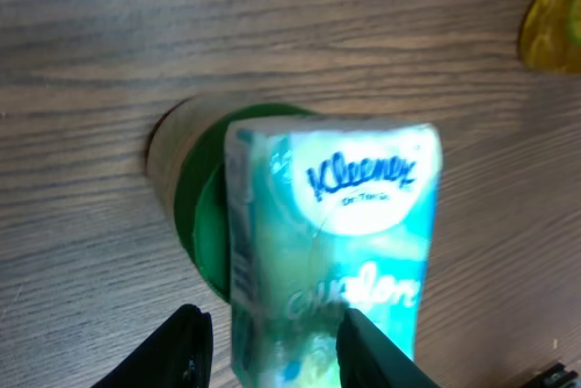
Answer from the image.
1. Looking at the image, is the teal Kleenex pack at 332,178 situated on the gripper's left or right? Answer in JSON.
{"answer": "right"}
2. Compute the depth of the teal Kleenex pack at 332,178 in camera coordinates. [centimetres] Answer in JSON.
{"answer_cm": 8}
